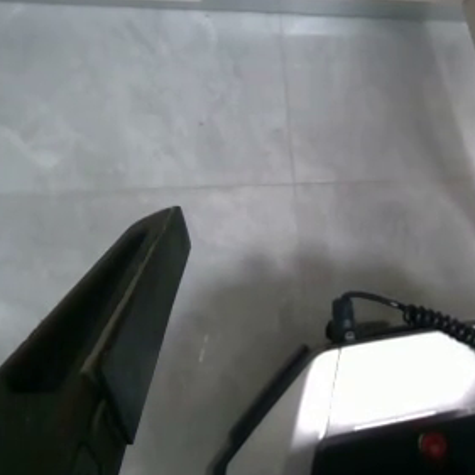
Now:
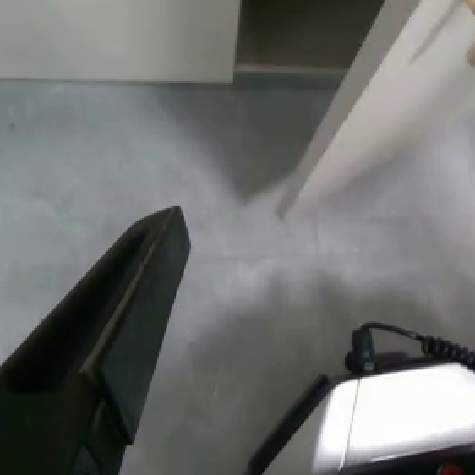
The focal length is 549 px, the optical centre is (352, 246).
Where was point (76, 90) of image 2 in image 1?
[38, 11]
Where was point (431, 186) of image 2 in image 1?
[409, 116]
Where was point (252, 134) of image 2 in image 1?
[224, 60]
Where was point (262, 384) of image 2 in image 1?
[240, 313]
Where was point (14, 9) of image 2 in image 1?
out of view
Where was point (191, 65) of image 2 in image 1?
out of view
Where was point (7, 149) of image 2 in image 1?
out of view
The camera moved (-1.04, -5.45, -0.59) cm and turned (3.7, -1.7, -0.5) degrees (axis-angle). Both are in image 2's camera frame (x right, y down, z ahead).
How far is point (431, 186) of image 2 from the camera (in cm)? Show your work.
Same point in image 1: (409, 116)
Lens distortion: small
Without the rotation = (409, 116) rotated by (-3.7, 1.7, 0.5) degrees = (426, 153)
Parallax in y = 153 - 186 = -33 px
Pixels from centre = 153 - 246 = -93 px
Depth = (focal length × move down - pixels from centre × move ahead) / parallax = (549 × (-5.45) - (-93) × (-0.59)) / (-33) = (-2992.05 - 54.87) / (-33) = -3046.92 / (-33) = 92.3 cm
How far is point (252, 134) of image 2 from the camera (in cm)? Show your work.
Same point in image 1: (224, 60)
Lens distortion: small
Without the rotation = (224, 60) rotated by (-3.7, 1.7, 0.5) degrees = (245, 99)
Parallax in y = 99 - 134 = -35 px
Pixels from centre = 99 - 246 = -147 px
Depth = (focal length × move down - pixels from centre × move ahead) / parallax = (549 × (-5.45) - (-147) × (-0.59)) / (-35) = (-2992.05 - 86.73) / (-35) = -3078.78 / (-35) = 88.0 cm
